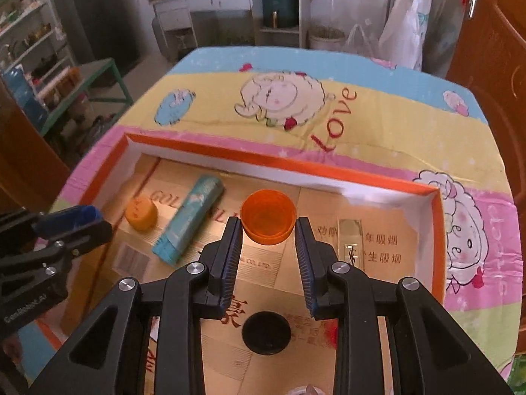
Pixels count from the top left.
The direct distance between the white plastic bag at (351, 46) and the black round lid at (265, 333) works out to 121.7 cm.
